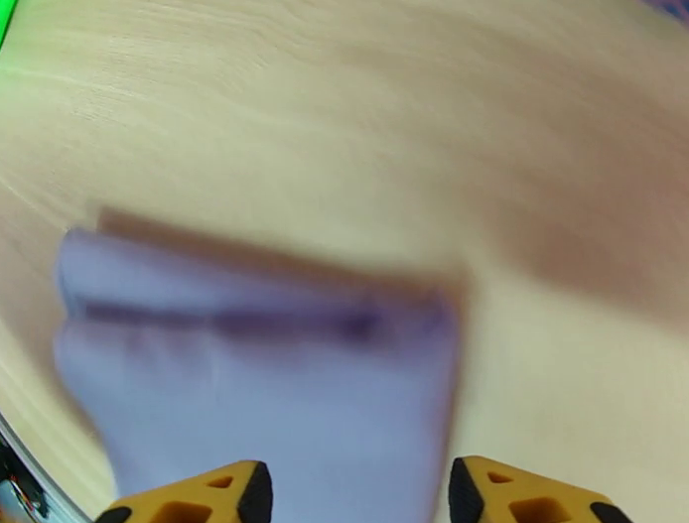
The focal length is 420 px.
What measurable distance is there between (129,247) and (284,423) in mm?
104

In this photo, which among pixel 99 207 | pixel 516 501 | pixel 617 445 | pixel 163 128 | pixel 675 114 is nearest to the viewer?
pixel 516 501

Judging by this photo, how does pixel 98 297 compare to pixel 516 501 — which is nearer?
pixel 516 501

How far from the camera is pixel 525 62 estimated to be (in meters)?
0.120

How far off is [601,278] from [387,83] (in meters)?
0.100

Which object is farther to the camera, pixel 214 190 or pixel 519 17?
pixel 214 190

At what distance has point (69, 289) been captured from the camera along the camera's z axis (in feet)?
0.587

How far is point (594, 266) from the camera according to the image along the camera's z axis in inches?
4.84

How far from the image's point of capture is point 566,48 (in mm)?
114

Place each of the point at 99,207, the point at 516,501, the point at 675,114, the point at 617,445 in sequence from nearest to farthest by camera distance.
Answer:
the point at 516,501 → the point at 675,114 → the point at 617,445 → the point at 99,207

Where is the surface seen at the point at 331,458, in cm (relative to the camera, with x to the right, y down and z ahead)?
(-0.6, 8.3, 16.3)

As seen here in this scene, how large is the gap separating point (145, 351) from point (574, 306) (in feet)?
0.574

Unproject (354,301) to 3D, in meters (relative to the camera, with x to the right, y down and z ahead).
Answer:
(0.004, 0.014, 0.150)

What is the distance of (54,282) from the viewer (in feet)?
0.725

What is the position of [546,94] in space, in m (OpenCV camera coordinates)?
(0.067, -0.057, 0.120)

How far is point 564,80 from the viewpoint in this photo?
0.117 meters

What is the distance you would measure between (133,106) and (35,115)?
12.0cm

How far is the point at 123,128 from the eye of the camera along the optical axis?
0.181 m

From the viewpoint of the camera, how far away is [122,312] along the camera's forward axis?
17.4 centimetres

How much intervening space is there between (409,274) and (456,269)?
16 mm

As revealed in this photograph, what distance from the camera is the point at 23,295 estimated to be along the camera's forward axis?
24.2 centimetres

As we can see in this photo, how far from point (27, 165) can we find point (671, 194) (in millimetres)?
360

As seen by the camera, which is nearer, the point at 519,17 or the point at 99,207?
the point at 519,17
